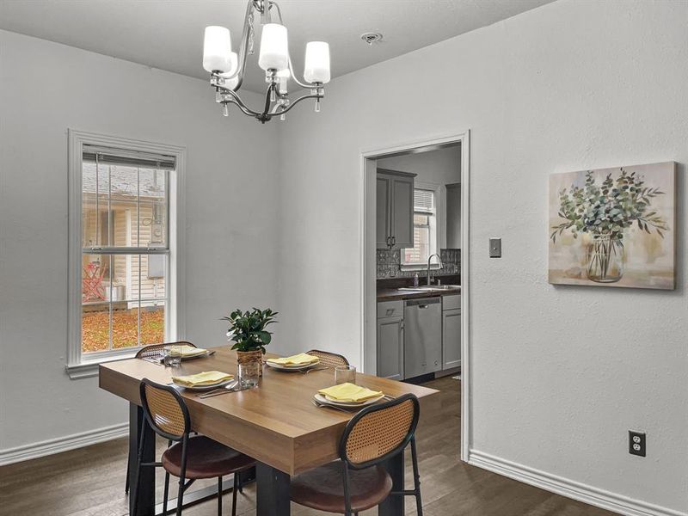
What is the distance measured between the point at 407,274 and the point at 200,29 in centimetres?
372

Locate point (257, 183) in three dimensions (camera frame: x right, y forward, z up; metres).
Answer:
(-0.79, 4.93, 0.68)

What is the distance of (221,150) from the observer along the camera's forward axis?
15.4 feet

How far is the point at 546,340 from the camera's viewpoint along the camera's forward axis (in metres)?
3.19

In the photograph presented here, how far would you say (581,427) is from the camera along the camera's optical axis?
3.04 m

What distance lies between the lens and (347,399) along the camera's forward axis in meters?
2.11

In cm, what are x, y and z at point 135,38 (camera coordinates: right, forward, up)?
(-142, 367, 149)

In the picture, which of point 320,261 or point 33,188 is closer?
point 33,188

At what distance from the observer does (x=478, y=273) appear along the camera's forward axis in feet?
11.6

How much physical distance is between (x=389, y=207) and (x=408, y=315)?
1170mm

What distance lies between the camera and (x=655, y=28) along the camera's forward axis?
276 cm

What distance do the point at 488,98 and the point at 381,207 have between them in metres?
2.32

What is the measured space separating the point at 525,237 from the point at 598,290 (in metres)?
0.53

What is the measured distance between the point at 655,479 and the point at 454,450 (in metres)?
1.32

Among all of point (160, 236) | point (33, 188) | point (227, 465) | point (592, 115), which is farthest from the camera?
point (160, 236)

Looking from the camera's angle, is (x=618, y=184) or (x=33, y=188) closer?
(x=618, y=184)

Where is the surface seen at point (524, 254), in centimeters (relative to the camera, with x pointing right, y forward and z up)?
(110, 329, 2)

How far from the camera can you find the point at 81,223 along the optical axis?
388cm

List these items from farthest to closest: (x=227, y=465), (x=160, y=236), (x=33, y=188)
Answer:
1. (x=160, y=236)
2. (x=33, y=188)
3. (x=227, y=465)

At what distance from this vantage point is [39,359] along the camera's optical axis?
3.71m

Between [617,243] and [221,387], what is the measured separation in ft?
7.06

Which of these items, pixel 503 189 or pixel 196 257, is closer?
pixel 503 189

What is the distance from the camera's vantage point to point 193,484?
3.26 metres
